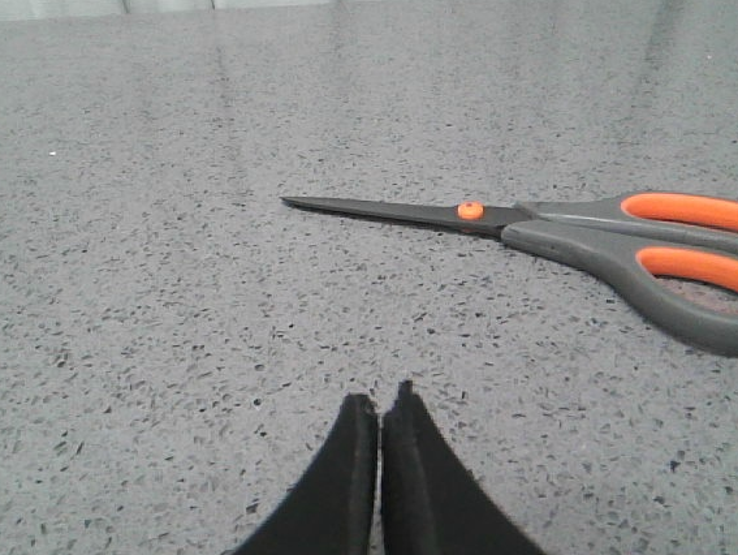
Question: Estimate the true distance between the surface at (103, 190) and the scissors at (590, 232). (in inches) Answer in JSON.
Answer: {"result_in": 8}

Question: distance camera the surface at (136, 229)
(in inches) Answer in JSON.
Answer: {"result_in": 10}

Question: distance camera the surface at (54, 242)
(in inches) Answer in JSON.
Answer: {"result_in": 10}

